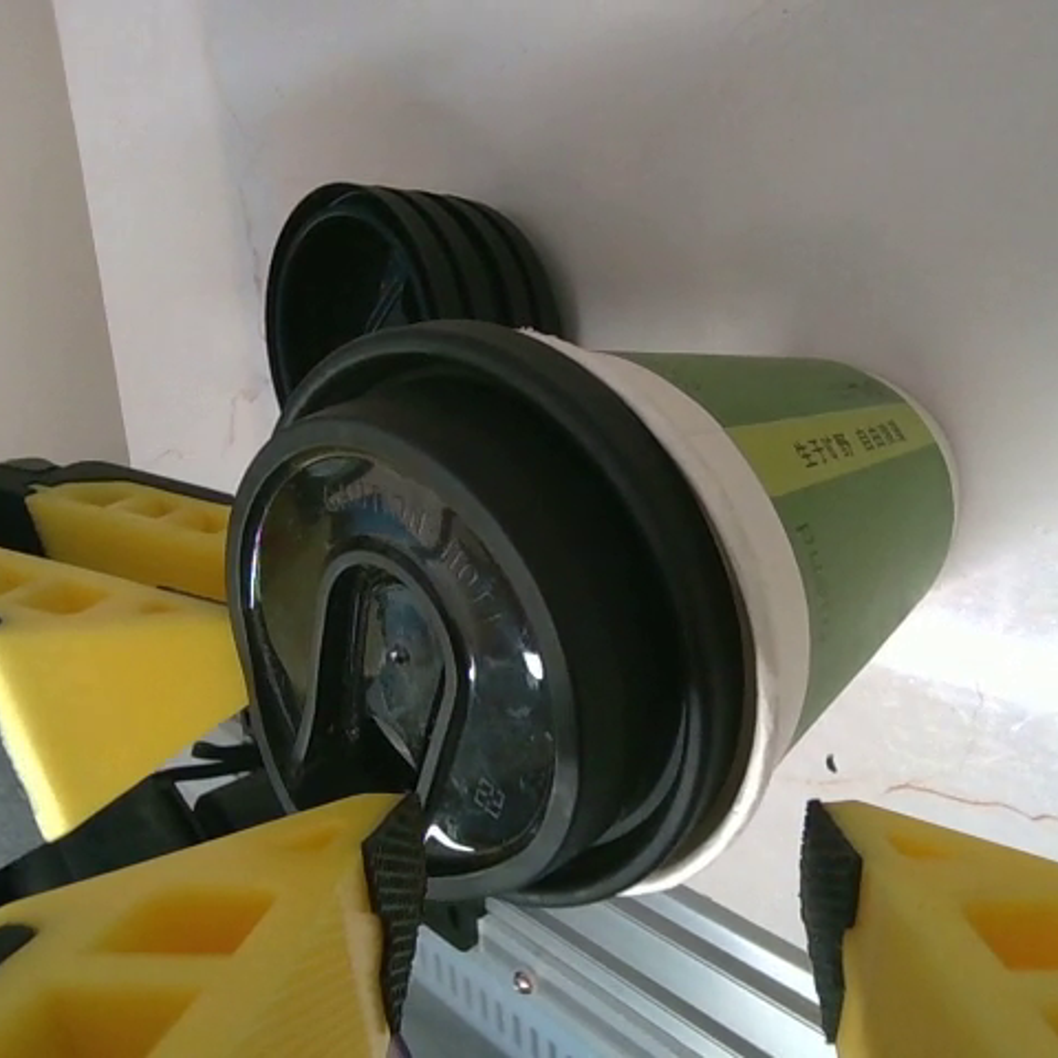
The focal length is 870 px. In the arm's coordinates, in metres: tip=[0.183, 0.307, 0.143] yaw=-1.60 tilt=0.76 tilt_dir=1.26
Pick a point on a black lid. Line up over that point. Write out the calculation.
Black lid: at (477, 563)
Spot straight below the gripper: (723, 766)
Gap right in the picture ≈ -0.026 m
Gap up in the picture ≈ 0.025 m
Picture right, in the arm's axes = (cos(yaw), sin(yaw)) = (cos(-1.60), sin(-1.60)) = (-0.029, -1.000)
Picture up, in the arm's axes = (-sin(yaw), cos(yaw)) = (1.000, -0.029)
Move = gap right × picture right + gap up × picture up = -0.026 × (-0.029, -1.000) + 0.025 × (1.000, -0.029) = (0.026, 0.025) m
Goal = tip + move = (0.183, 0.307) + (0.026, 0.025) = (0.209, 0.332) m
Length of the move = √(0.026² + 0.025²) = 0.036 m
Lined up before the move (within 0.02 m)? 0.036 ≥ 0.02, so no
